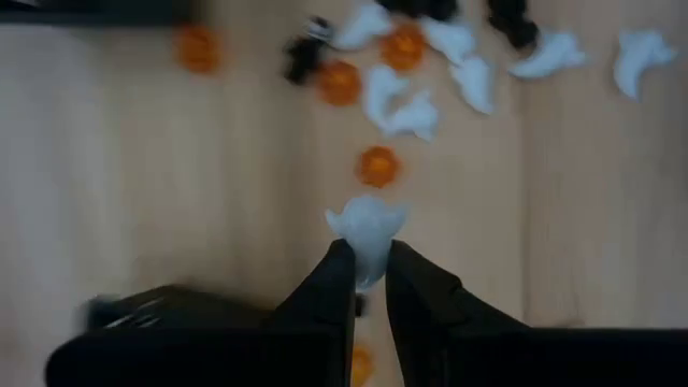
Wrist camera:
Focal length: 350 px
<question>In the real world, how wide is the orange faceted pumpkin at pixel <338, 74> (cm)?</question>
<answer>About 2.2 cm.</answer>
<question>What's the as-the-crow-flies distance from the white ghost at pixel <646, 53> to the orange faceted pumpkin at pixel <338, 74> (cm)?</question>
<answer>About 15.8 cm.</answer>
